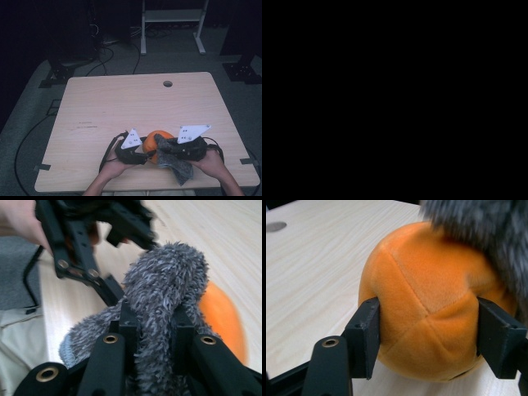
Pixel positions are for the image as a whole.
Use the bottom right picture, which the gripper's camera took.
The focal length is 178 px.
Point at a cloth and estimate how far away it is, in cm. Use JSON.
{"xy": [524, 252], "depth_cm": 8.8}
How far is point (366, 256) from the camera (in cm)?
30.0
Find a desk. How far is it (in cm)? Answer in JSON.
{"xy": [299, 277], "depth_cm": 26.3}
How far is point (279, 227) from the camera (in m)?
0.37
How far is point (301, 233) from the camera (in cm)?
34.9
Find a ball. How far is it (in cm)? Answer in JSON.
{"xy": [426, 310], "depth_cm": 8.1}
